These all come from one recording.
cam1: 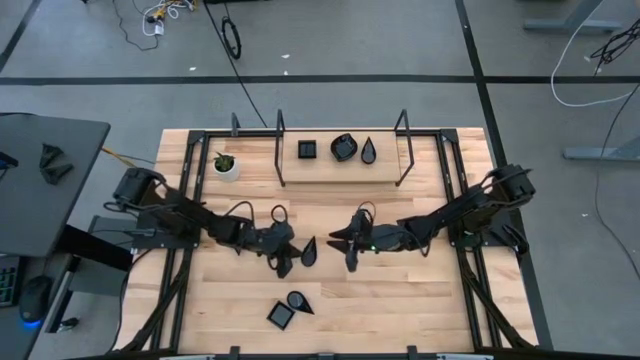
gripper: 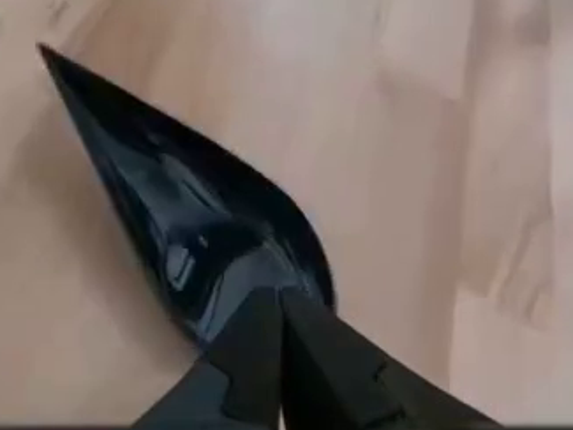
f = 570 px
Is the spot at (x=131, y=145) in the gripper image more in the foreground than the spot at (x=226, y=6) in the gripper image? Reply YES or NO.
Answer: YES.
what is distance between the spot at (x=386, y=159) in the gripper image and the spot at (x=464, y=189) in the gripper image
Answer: 1.5 inches.
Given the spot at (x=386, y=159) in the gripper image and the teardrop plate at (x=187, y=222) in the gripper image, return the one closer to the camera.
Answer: The teardrop plate at (x=187, y=222) in the gripper image.
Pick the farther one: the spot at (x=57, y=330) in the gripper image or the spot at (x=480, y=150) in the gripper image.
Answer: The spot at (x=480, y=150) in the gripper image.
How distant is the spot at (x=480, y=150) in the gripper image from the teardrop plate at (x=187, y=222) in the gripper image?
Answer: 5.6 inches.
